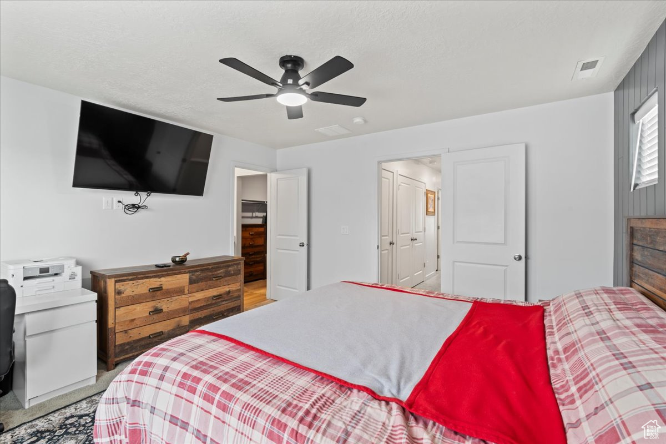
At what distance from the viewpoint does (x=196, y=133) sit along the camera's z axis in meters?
3.50

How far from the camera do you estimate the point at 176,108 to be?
10.2 feet

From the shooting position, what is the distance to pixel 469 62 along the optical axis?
7.14ft

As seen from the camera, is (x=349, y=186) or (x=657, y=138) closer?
(x=657, y=138)

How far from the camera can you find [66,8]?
1618 millimetres

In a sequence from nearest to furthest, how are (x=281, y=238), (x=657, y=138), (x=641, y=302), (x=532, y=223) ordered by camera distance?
(x=641, y=302) < (x=657, y=138) < (x=532, y=223) < (x=281, y=238)

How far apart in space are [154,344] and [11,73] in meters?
2.51

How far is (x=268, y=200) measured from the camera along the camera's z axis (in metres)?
4.88

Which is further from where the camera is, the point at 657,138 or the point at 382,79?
the point at 382,79

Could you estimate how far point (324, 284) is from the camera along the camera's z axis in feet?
14.6

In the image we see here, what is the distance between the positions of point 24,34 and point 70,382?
7.81 feet

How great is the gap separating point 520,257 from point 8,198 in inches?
176

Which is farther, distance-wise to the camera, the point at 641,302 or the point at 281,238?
the point at 281,238

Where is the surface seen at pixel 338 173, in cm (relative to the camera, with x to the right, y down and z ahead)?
(8, -68, 430)

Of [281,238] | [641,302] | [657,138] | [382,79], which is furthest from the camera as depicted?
[281,238]

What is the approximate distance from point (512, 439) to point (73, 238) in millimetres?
3490

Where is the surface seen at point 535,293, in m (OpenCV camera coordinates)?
(1.99, 0.71, 3.00)

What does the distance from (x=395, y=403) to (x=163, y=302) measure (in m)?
2.76

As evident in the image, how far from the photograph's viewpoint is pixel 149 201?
3355 mm

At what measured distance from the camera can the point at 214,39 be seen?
190 centimetres

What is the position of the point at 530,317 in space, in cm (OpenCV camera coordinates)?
(108, 52, 167)

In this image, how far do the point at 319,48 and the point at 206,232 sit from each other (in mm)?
2780

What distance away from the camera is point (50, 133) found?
2646 millimetres
